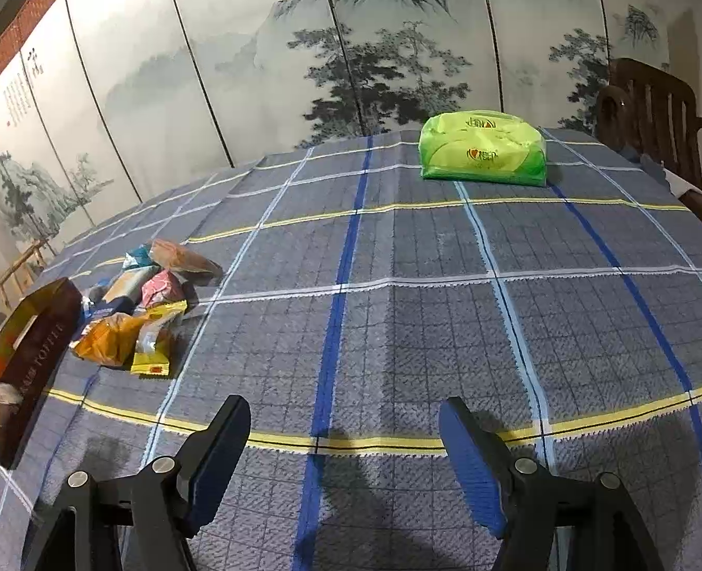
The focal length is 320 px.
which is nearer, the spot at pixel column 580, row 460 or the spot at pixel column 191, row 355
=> The spot at pixel column 580, row 460 is nearer the lens.
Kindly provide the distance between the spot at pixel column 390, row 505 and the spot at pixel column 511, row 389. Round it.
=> I get 8 cm.
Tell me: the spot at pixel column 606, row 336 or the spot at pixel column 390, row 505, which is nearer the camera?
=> The closer one is the spot at pixel column 390, row 505.
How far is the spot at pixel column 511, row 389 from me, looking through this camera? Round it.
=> Looks like 13 cm.
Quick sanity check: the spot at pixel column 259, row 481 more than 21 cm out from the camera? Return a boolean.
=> False
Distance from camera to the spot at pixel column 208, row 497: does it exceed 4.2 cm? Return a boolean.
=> True
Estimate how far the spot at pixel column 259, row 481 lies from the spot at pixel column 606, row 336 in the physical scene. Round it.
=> I'd say 20 cm.
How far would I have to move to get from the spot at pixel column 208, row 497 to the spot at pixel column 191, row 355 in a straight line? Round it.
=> I'd say 15 cm.
